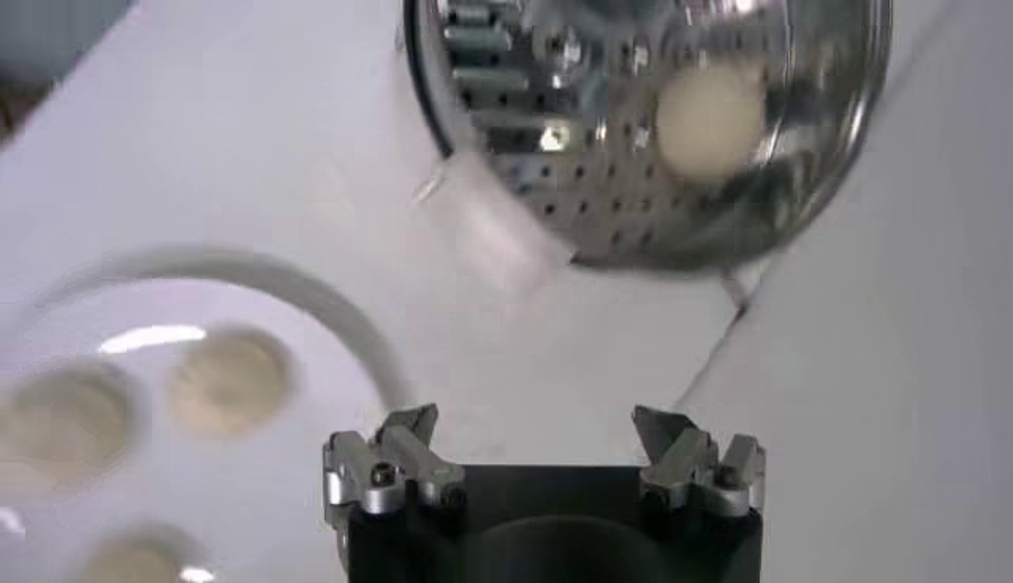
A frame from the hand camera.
the baozi est. width (mm) ... 69
camera depth of the steamer (mm) ... 355
